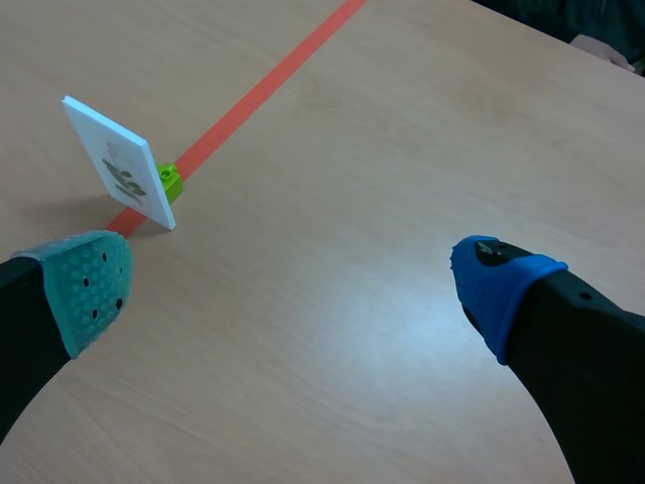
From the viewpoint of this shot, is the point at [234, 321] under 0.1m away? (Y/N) N
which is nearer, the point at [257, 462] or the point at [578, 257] point at [257, 462]
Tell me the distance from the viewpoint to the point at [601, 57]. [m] 0.567
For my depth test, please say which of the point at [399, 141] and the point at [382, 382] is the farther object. point at [399, 141]
